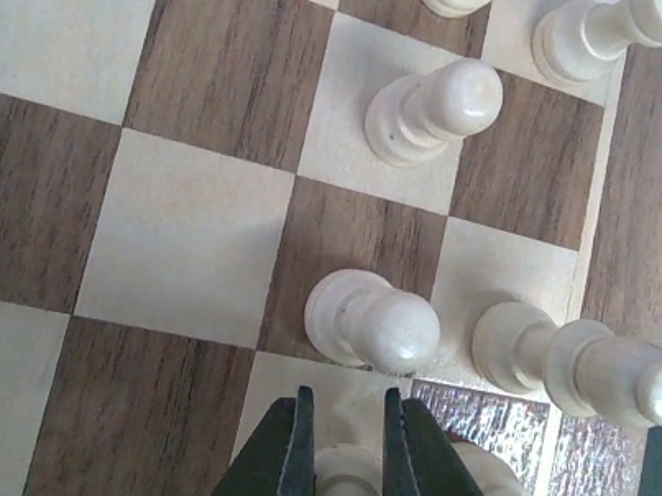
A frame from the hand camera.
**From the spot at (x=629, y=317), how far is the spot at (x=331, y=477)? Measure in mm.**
75 millimetres.

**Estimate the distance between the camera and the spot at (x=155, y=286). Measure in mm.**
105 millimetres.

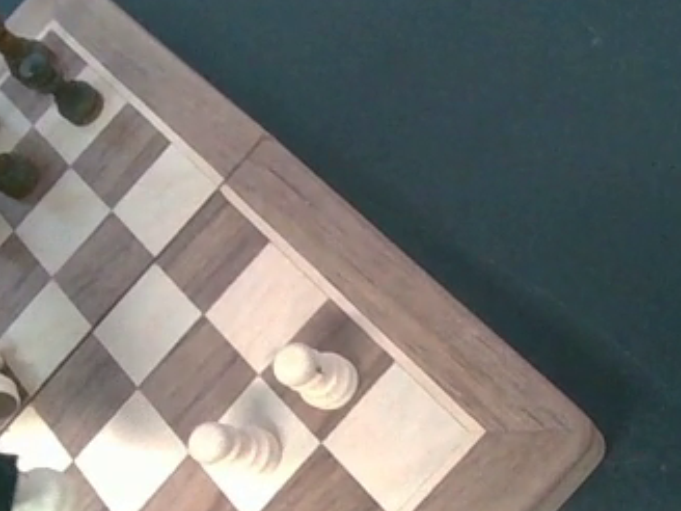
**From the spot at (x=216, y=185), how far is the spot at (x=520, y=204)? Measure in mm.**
98 millimetres.

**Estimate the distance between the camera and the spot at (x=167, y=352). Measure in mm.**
257 millimetres.

